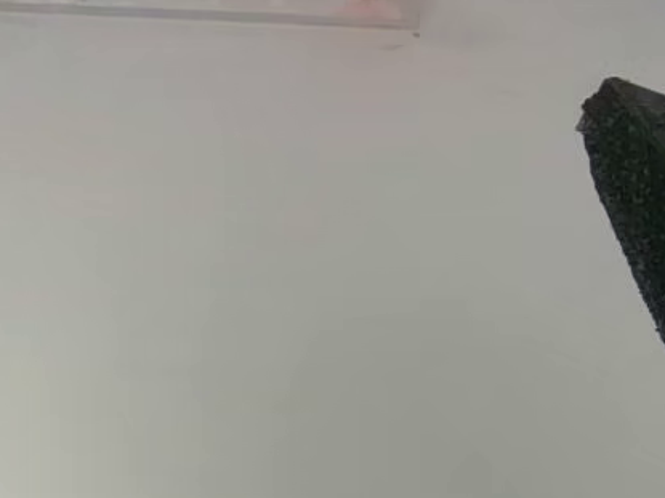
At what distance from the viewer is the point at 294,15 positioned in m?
0.553

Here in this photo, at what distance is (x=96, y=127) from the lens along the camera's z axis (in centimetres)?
47.9

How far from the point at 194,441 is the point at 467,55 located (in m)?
0.272

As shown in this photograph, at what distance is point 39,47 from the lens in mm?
510

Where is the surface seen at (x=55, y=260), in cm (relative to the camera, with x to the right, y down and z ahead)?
(-11.6, 0.5, 42.4)

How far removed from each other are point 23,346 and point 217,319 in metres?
0.078

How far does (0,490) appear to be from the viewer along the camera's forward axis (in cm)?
35.5

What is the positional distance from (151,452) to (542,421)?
146 millimetres

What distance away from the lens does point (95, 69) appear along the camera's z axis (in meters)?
0.505

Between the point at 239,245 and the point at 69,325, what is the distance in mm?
83

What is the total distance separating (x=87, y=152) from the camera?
46.7cm

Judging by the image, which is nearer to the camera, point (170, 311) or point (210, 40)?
point (170, 311)

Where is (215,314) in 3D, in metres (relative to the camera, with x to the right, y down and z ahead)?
(-0.048, 0.026, 0.422)

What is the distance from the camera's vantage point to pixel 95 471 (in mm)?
367

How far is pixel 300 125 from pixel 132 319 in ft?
0.463

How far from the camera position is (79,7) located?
532 millimetres

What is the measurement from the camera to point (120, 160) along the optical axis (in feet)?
1.535

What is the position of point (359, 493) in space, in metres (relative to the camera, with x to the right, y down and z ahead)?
(0.007, 0.085, 0.383)

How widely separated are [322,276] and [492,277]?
7.1 cm
